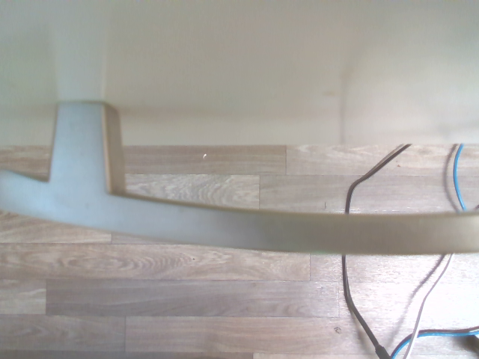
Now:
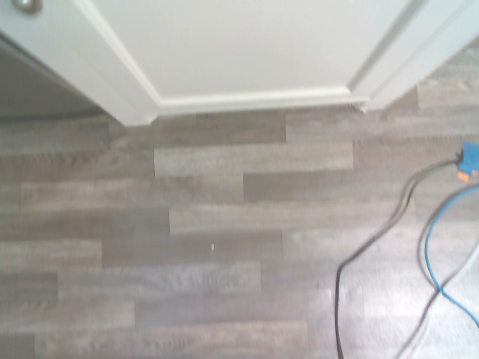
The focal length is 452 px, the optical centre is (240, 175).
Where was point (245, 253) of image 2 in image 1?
[242, 166]
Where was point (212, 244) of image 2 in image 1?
[204, 155]
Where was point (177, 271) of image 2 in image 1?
[162, 182]
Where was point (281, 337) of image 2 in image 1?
[279, 263]
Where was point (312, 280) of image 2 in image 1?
[318, 201]
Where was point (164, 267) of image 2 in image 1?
[147, 176]
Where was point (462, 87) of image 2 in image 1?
out of view
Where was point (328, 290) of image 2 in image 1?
[337, 213]
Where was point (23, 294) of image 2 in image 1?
out of view
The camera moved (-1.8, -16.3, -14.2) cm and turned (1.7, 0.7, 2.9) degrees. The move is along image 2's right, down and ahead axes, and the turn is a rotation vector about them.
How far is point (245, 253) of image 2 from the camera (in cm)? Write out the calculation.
Same point in image 1: (242, 166)
Lens distortion: small
Without the rotation = (242, 166) rotated by (-1.7, -0.7, -2.9) degrees = (236, 179)
Parallax in y = 179 - 253 = -74 px
Pixels from centre = 179 - 175 = 4 px
Depth = (focal length * move down - pixels from centre * move ahead) / parallax = (452 * (-16.3) - 4 * (-14.2)) / (-74) = (-7367.6 - (-56.8)) / (-74) = -7310.8 / (-74) = 98.8 cm
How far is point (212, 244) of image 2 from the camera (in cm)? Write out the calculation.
Same point in image 1: (204, 155)
Lens distortion: small
Without the rotation = (204, 155) rotated by (-1.7, -0.7, -2.9) degrees = (198, 170)
Parallax in y = 170 - 244 = -74 px
Pixels from centre = 170 - 175 = -5 px
Depth = (focal length * move down - pixels from centre * move ahead) / parallax = (452 * (-16.3) - (-5) * (-14.2)) / (-74) = (-7367.6 - 71) / (-74) = -7438.6 / (-74) = 100.5 cm
